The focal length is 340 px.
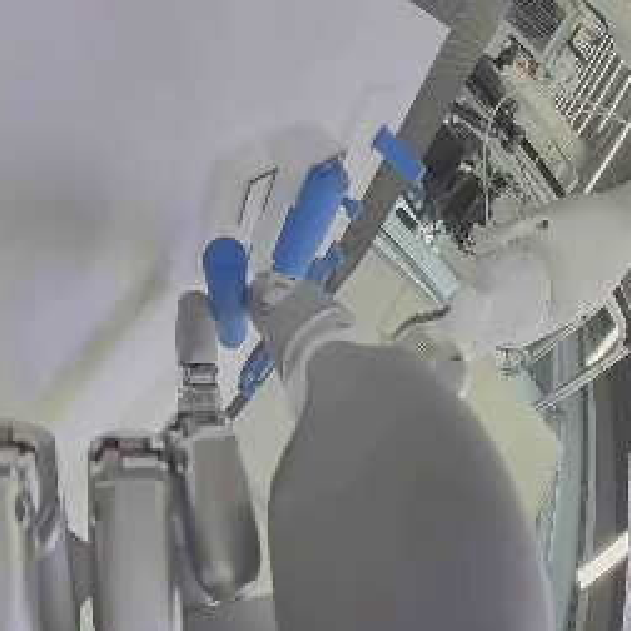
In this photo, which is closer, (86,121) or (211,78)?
(86,121)

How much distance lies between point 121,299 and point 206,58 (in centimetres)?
7.2

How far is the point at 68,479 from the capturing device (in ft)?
0.452

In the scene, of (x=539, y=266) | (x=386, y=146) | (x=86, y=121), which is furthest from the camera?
(x=539, y=266)

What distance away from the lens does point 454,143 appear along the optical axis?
1.553 meters

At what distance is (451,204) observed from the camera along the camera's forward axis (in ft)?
5.646

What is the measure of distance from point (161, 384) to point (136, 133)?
0.462 feet

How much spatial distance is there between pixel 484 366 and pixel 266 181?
131.1cm

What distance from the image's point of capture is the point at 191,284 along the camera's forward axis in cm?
15.5

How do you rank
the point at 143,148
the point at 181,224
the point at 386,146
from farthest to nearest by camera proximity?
1. the point at 386,146
2. the point at 181,224
3. the point at 143,148

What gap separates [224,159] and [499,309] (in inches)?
12.64

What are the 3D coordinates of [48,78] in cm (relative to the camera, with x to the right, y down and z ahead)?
(-5.0, -4.1, 4.9)

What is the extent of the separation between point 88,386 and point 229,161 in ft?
0.306

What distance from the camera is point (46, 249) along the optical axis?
0.226 ft

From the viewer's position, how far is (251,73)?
10.6cm

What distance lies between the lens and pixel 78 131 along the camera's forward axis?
2.45 inches

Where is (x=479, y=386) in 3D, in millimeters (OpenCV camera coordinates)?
(632, 195, 1211)

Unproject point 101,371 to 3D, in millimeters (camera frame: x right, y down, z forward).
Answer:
(-89, 16, 122)

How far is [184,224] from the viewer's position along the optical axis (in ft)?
0.401

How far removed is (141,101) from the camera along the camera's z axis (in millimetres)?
74

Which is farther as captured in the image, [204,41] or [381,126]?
[381,126]

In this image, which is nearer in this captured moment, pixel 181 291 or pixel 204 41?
pixel 204 41

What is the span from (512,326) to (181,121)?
13.97 inches
